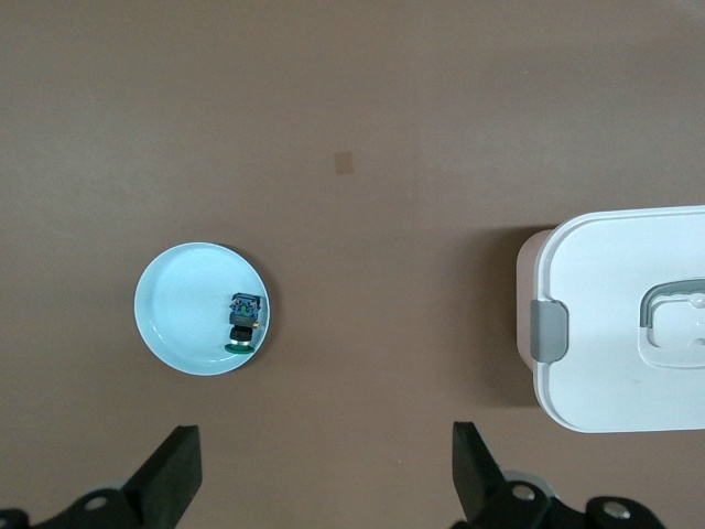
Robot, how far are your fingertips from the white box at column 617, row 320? 38.7 centimetres
